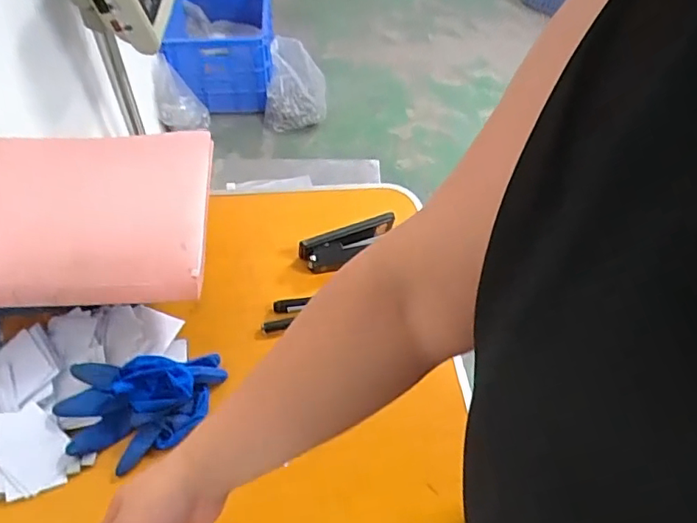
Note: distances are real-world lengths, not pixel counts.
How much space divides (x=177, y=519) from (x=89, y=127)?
1.022 meters

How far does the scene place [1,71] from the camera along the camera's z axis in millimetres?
1031

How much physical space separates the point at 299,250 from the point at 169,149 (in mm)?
205

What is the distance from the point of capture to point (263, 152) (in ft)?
5.778

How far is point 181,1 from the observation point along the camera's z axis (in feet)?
5.550

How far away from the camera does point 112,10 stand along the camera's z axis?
31.65 inches

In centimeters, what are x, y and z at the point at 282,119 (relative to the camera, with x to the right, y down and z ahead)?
(-22.1, -47.6, 179.7)

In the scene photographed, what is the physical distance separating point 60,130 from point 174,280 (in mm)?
849

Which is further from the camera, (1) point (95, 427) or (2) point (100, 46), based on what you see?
(2) point (100, 46)

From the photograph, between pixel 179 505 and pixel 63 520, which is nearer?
pixel 179 505

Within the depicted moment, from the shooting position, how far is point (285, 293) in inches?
25.55

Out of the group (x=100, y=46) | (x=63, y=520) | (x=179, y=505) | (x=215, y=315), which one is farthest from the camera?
(x=100, y=46)

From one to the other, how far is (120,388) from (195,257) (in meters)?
0.148

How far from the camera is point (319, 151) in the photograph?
71.82 inches

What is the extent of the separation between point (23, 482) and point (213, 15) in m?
1.785

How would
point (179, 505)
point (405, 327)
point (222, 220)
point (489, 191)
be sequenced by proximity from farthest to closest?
point (222, 220) > point (179, 505) > point (405, 327) > point (489, 191)

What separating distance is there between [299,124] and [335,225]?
3.698 ft

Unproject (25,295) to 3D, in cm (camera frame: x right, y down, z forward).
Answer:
(-31.0, 3.2, 50.6)

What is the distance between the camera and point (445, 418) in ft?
1.811

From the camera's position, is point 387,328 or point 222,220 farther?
point 222,220

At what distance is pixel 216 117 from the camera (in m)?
1.752

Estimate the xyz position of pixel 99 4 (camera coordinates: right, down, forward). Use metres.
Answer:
(-0.380, -0.391, 0.807)

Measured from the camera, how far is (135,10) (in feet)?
2.622
